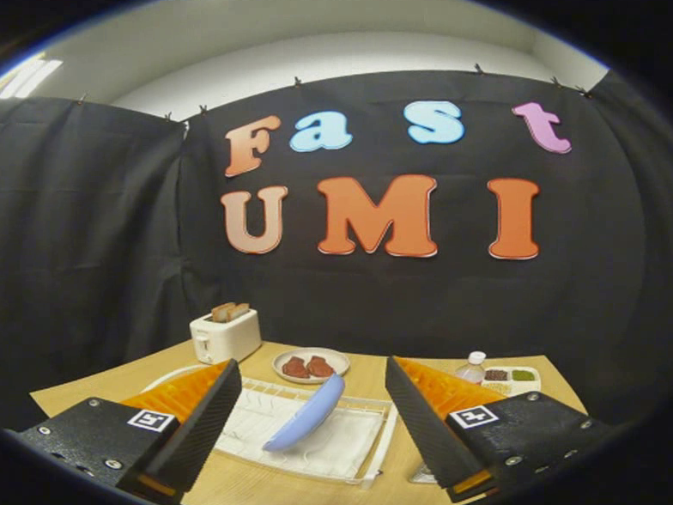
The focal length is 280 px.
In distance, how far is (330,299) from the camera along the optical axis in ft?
2.727

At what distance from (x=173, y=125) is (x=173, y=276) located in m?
0.942

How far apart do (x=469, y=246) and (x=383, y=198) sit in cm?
29.0

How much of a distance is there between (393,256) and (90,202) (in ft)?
3.504

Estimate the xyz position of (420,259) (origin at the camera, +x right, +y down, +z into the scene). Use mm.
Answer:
(227, 23, 738)

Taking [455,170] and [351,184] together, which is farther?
[351,184]

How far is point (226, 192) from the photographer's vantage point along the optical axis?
0.952m

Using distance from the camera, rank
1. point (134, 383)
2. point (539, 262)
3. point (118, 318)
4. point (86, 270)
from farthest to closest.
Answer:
point (118, 318) → point (86, 270) → point (539, 262) → point (134, 383)

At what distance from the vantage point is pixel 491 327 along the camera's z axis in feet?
2.201

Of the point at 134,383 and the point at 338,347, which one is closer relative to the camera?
the point at 134,383

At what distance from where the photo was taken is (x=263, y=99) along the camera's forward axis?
2.884 ft

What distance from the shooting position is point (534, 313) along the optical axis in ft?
2.051

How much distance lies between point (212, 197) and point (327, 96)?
2.185 ft

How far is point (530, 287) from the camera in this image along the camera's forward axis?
0.631m

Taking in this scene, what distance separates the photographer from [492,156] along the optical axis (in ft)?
2.109

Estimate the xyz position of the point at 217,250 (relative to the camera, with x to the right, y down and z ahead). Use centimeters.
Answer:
(-44.2, -1.7, 98.2)

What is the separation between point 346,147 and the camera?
785 millimetres
